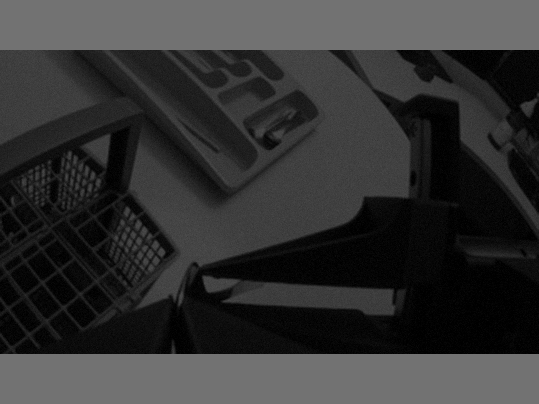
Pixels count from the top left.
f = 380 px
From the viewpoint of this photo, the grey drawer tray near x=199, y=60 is sixty-one centimetres away.
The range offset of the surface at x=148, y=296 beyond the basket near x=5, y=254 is sixteen centimetres.
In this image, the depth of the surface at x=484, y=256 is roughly twelve centimetres.
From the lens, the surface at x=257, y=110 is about fifty-four centimetres away.
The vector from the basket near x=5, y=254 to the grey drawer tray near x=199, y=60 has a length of fifty centimetres.
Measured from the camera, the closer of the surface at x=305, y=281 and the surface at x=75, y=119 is the surface at x=305, y=281.
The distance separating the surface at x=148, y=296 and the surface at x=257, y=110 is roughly thirty-one centimetres.
